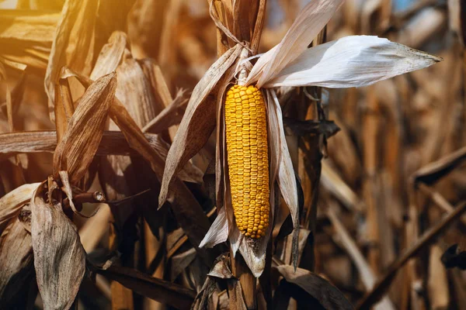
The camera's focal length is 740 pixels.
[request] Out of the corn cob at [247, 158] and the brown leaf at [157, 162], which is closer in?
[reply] the corn cob
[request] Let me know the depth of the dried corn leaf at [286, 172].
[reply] 86.6 cm
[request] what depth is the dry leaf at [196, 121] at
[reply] 87.7 cm
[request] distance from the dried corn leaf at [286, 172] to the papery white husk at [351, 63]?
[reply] 14.6 cm
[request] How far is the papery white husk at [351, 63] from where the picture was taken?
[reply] 84.4 cm
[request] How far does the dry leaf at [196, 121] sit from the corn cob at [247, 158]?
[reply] 9.0 cm
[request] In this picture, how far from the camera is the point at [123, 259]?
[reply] 108.6 cm
